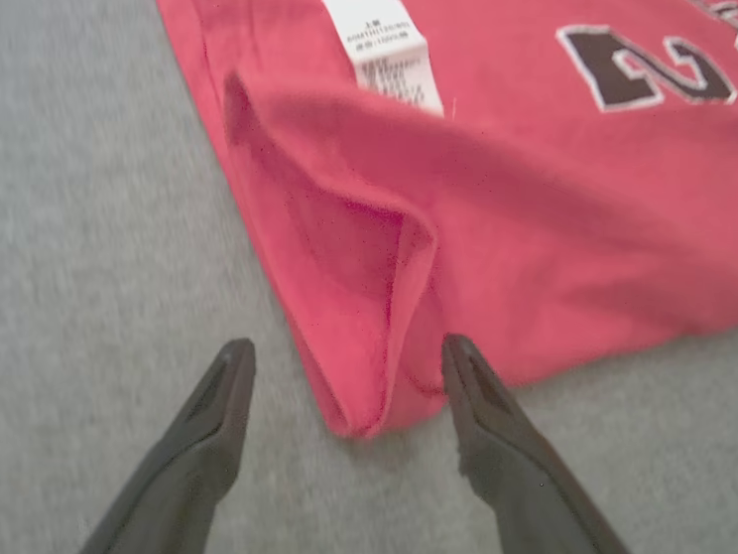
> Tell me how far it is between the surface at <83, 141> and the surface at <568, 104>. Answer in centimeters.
16.2 centimeters
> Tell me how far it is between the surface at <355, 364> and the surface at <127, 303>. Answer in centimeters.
5.9 centimeters
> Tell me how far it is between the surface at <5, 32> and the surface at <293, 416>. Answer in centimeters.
14.8 centimeters
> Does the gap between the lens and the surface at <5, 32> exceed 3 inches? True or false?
True
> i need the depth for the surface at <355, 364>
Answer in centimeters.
12.1 centimeters
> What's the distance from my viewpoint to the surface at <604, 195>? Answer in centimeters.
13.2 centimeters
